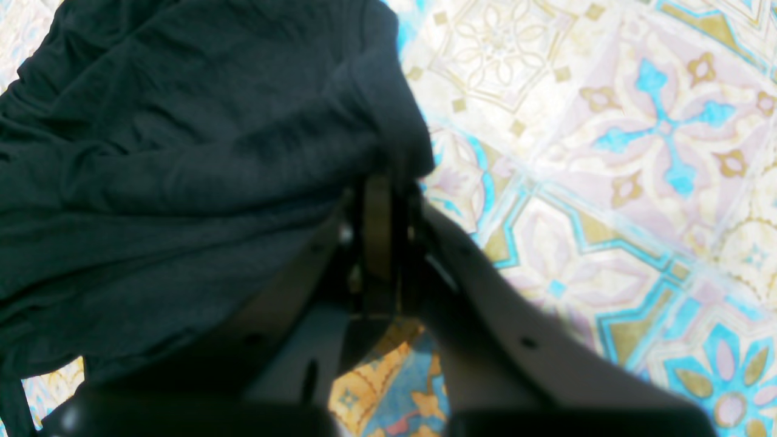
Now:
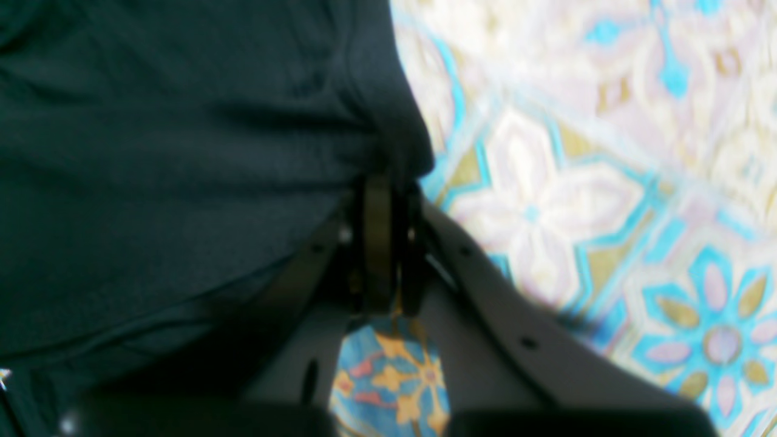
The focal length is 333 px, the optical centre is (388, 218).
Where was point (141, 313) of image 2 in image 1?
hidden
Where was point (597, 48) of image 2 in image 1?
[610, 150]
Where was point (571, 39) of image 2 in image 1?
[587, 142]
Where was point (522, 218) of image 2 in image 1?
[549, 293]
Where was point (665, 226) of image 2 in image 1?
[679, 305]
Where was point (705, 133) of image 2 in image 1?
[711, 225]
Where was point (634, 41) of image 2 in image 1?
[642, 145]
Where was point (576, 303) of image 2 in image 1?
hidden
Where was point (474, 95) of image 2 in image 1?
[503, 185]
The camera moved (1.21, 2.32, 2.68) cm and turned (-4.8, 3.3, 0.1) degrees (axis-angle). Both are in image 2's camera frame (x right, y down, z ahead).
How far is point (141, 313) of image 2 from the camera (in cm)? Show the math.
Same point in image 1: hidden, so can't triangulate
Depth ≈ 19.3 cm
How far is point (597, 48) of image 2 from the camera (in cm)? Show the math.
Same point in image 1: (610, 150)
Lens distortion: small
Without the rotation = (610, 150) rotated by (4.8, -3.3, -0.1) degrees = (587, 123)
Shift in y = 123 - 48 = 75 px
Pixels from centre = 123 - 218 = -95 px
Depth = (focal length · move down - pixels from centre · move ahead) / shift = (333 · 2.32 - (-95) · 2.68) / 75 = (772.56 - (-254.6)) / 75 = 1027.16 / 75 = 13.7 cm
